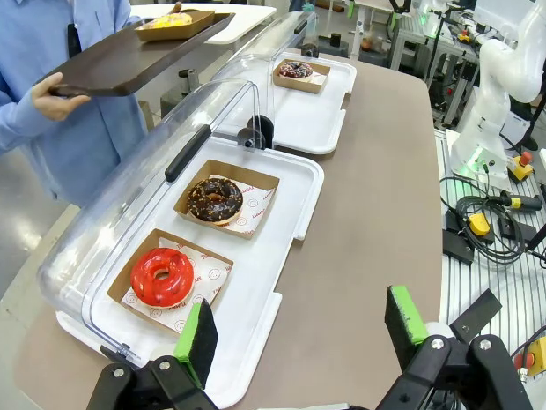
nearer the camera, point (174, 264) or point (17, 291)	Point (174, 264).
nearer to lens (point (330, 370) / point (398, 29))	Point (330, 370).
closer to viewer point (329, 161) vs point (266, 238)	Point (266, 238).
